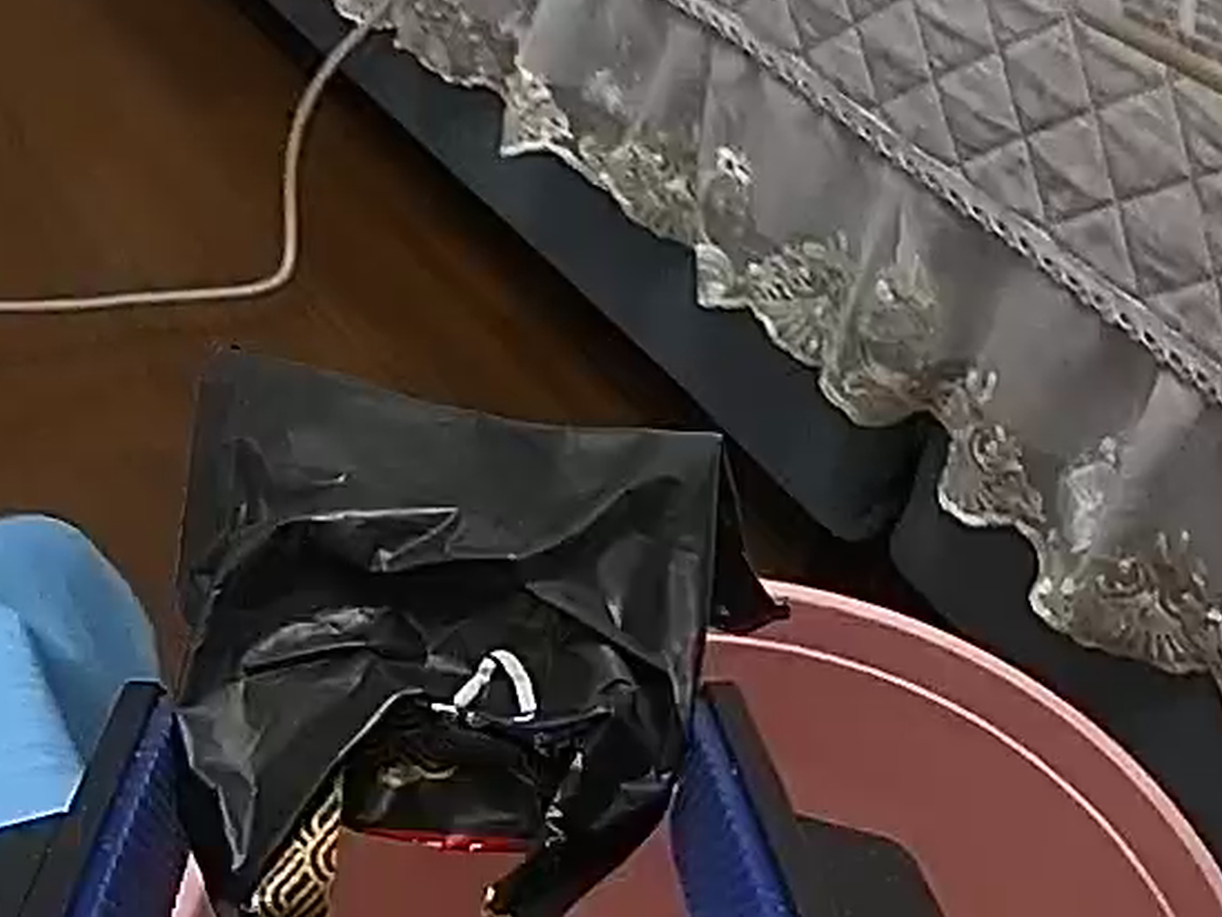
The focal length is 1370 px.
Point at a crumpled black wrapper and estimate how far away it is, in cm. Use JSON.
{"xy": [439, 651], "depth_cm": 11.6}
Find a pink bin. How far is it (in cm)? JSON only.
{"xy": [1151, 884], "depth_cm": 29.2}
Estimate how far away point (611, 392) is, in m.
0.867
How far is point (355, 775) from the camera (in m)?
0.111
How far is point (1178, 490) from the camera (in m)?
0.486
